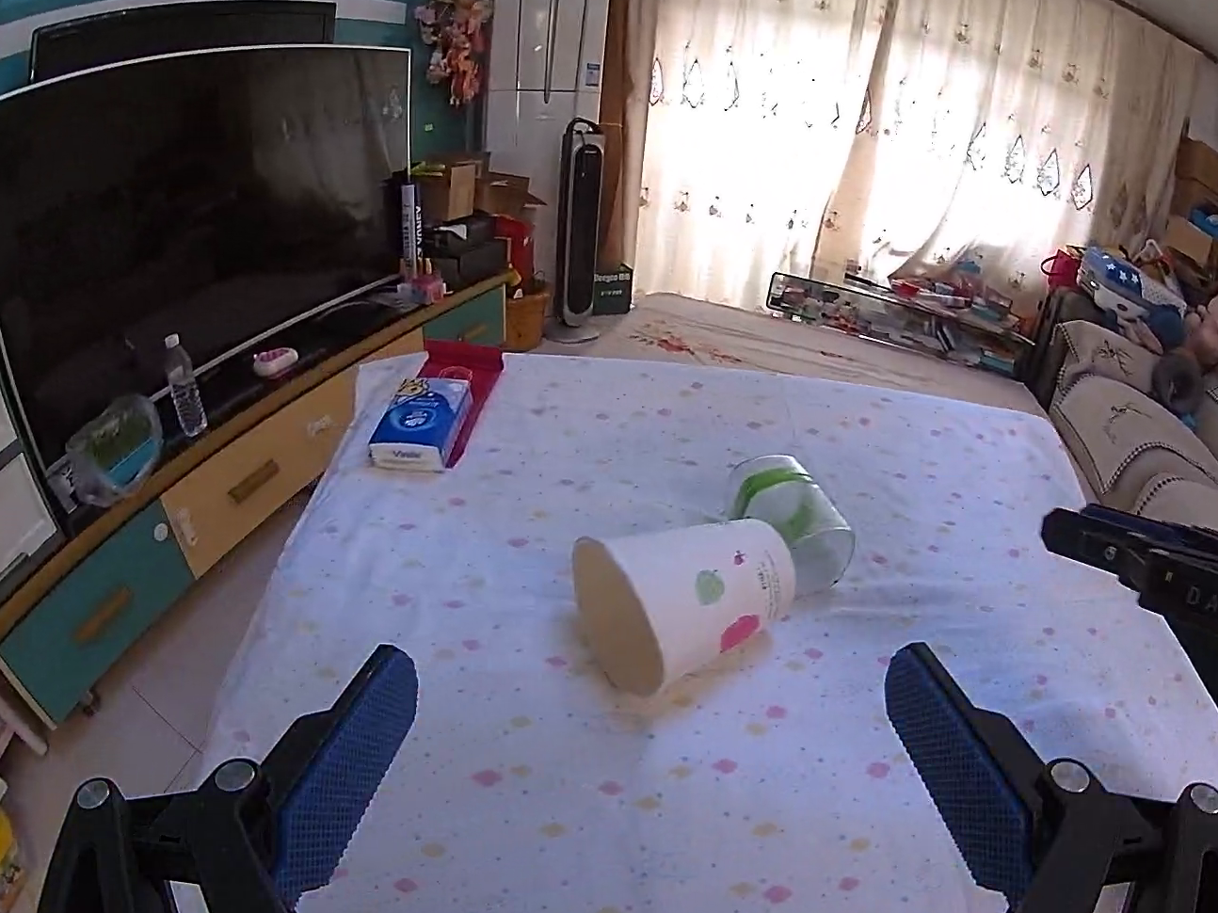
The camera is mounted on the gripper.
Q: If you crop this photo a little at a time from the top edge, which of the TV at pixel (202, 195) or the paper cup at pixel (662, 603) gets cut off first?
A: The TV
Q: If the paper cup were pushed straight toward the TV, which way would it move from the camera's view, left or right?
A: Left
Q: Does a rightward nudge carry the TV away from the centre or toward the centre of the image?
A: Toward the centre
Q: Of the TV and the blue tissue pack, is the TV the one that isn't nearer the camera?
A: Yes
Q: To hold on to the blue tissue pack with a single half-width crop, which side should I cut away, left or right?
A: Right
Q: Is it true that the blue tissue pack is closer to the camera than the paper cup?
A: No
